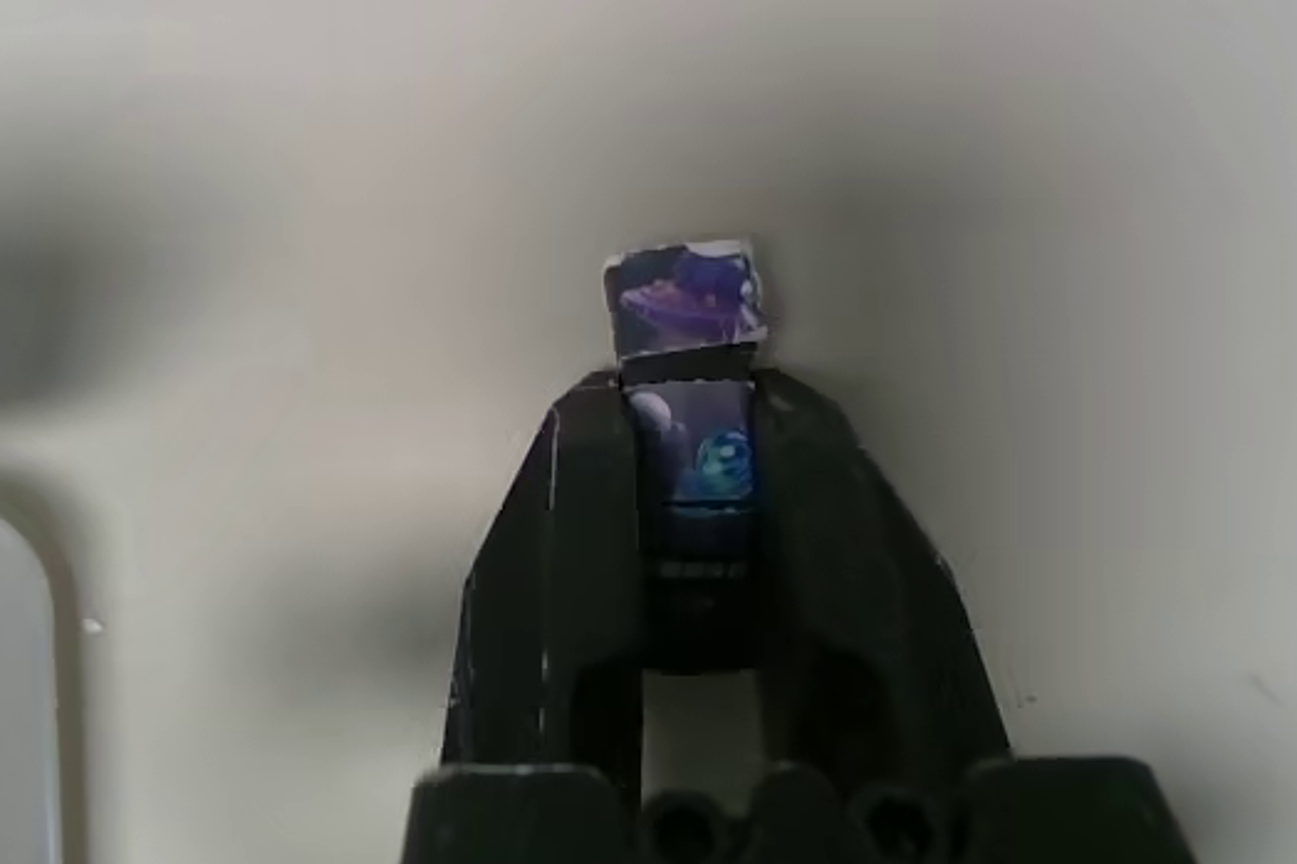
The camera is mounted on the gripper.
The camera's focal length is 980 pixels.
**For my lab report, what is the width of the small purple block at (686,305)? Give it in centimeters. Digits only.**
1.7

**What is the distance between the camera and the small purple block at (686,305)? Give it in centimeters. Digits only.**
10.7

